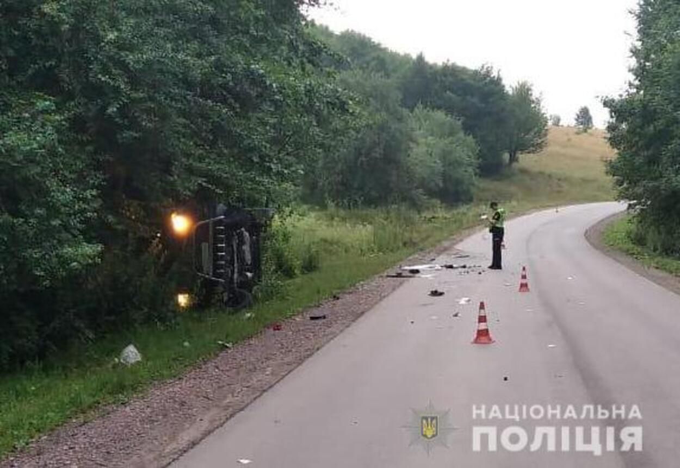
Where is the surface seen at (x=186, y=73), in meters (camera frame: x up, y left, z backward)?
(2.61, 2.49, -12.90)

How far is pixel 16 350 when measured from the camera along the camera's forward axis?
448 inches

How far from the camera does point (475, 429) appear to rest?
6656 millimetres

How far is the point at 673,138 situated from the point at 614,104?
3639mm

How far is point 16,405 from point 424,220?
1752 inches

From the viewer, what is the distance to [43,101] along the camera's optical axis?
1055cm

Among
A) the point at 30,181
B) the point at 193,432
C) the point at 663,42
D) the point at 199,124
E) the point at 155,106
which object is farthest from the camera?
the point at 663,42

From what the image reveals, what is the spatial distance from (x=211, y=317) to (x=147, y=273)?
1.72m

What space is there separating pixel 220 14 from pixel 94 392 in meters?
8.47

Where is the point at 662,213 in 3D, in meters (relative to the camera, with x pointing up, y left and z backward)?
(0.79, -12.40, -30.48)

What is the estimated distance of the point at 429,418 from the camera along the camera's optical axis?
706cm

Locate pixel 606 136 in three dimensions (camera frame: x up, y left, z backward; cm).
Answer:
(437, -1192, -3547)

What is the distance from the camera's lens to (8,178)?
9.84 m

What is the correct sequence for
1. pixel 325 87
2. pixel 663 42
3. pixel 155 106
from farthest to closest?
pixel 663 42, pixel 325 87, pixel 155 106

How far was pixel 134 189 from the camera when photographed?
45.8 ft

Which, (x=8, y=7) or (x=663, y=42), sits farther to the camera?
(x=663, y=42)

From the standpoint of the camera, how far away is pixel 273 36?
17.2 meters

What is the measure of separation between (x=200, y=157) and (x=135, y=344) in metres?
3.72

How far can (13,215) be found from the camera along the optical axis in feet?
33.0

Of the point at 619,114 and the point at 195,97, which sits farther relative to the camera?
the point at 619,114

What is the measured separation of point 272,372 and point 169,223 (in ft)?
21.7

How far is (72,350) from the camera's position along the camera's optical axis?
12.1 meters

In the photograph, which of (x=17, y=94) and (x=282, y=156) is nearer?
(x=17, y=94)
